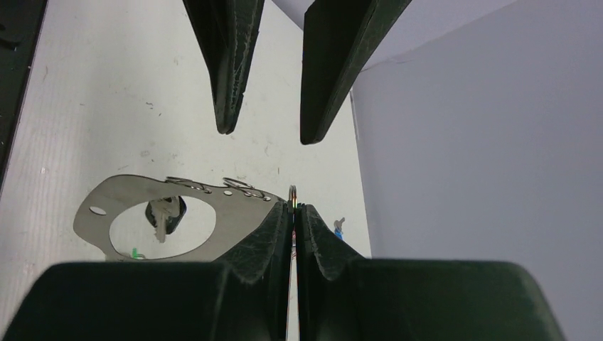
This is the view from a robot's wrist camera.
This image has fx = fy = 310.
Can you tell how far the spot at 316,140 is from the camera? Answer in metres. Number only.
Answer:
0.147
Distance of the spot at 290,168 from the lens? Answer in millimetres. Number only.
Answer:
564
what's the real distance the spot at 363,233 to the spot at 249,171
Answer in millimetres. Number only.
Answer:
405
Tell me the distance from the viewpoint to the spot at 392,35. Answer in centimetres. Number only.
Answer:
81.3
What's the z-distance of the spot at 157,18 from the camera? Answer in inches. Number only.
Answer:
15.6
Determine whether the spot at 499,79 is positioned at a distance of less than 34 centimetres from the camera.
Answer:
nope
